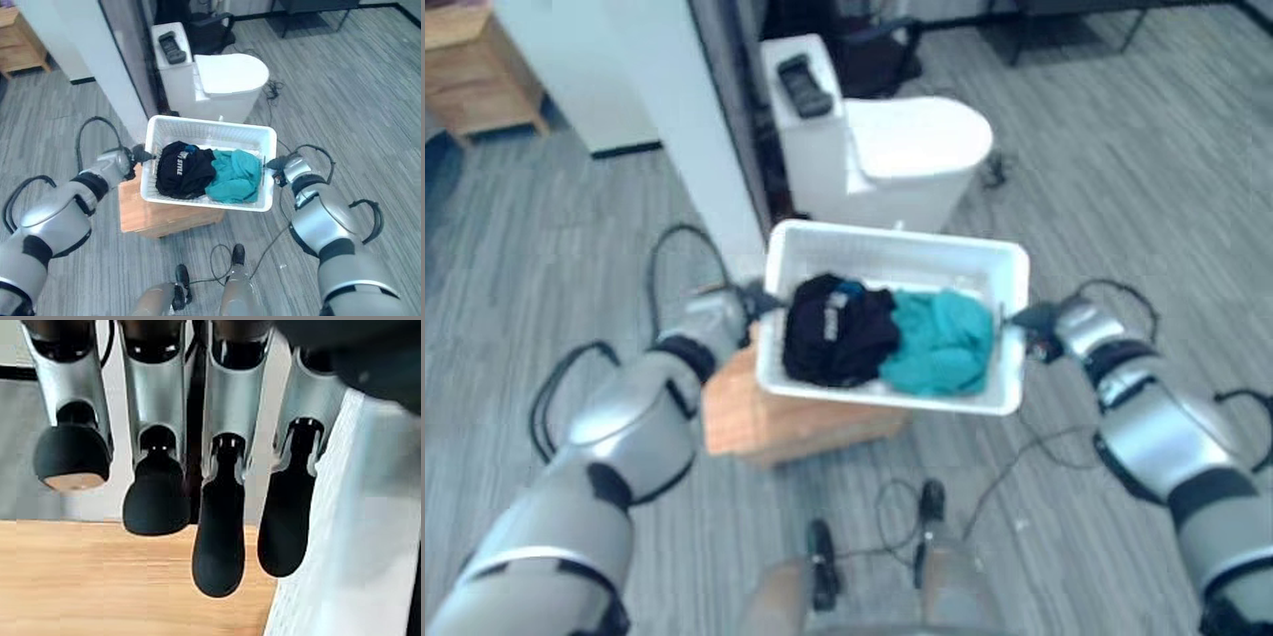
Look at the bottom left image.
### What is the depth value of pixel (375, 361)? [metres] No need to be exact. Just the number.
0.07

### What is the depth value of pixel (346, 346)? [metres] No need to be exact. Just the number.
0.07

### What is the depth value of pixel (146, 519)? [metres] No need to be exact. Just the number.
0.11

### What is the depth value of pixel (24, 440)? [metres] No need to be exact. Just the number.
1.22

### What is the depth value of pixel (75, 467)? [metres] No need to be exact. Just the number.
0.09

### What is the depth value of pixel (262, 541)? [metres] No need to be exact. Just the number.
0.10

